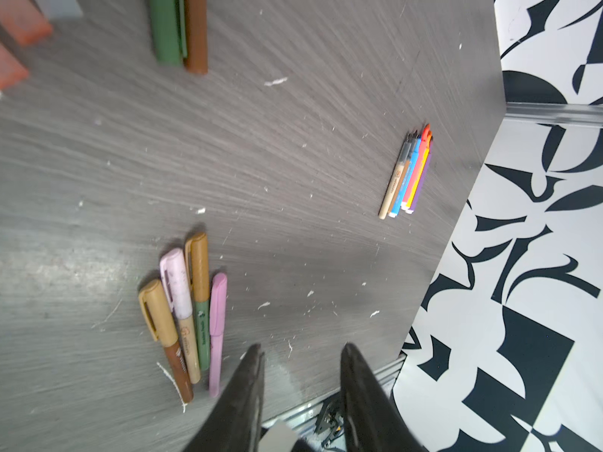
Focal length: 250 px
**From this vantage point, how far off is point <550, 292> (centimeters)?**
60.2 cm

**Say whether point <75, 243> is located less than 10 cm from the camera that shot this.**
no

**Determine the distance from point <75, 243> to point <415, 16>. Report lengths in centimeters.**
39.5 cm

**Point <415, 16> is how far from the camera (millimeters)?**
295 mm

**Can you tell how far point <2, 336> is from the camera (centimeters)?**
14.7 cm

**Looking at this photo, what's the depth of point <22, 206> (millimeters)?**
134 mm

